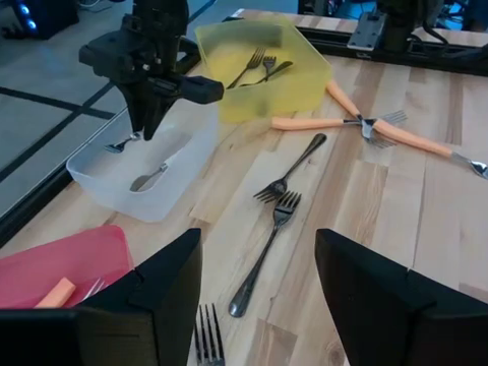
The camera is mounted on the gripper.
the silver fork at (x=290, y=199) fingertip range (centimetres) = 31.3
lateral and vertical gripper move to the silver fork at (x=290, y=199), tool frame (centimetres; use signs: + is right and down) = [6.6, 10.2]
